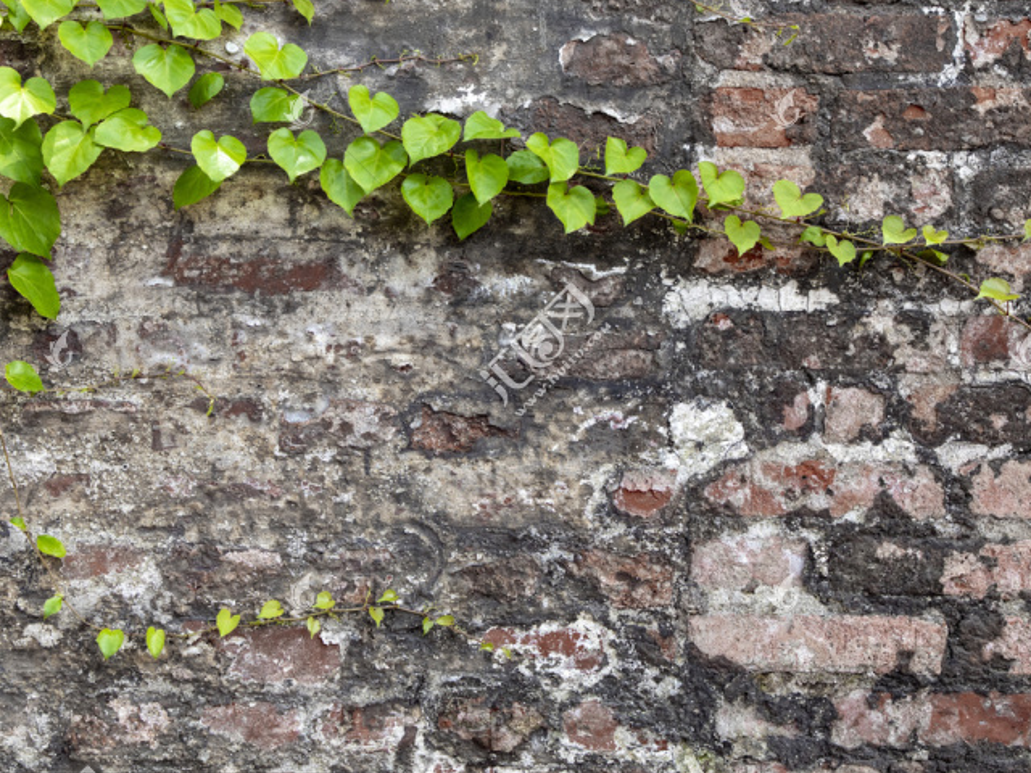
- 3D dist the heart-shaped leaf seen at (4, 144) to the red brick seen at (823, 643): 83.0 centimetres
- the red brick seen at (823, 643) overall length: 22.5 centimetres
